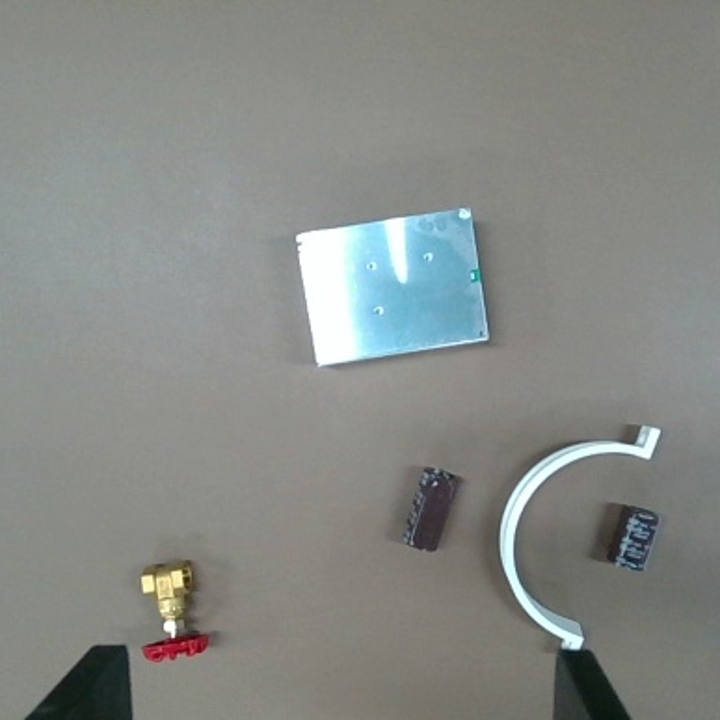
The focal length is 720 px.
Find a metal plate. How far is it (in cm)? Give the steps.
Position in the image: (391, 287)
Endpoints: (307, 299), (478, 273)
Span in pixels = sqrt((478 - 307)^2 + (299 - 273)^2) = 173 px
True span ≈ 12.8 cm
Depth = focal length * true span / span in pixels = 720 * 12.8 / 173 = 53.3 cm
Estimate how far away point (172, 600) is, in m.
0.57
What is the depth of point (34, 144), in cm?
56.0
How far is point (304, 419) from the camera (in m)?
0.58
